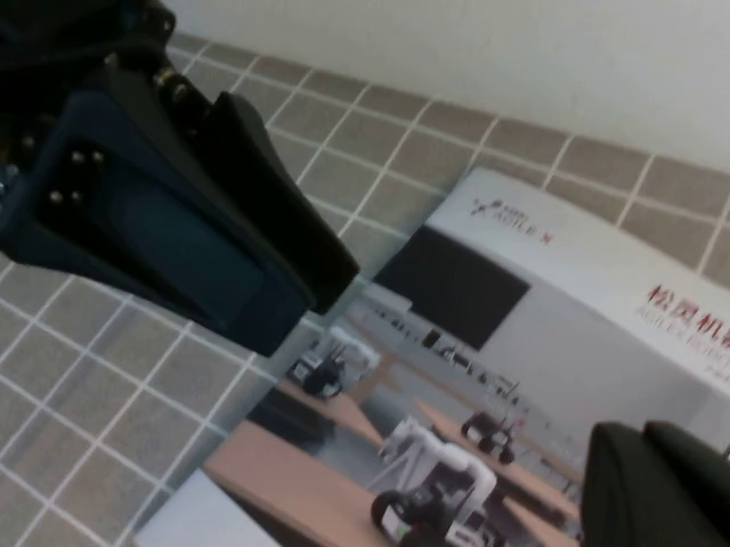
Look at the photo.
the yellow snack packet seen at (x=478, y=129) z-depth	Not in view
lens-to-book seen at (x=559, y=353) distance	0.38 m
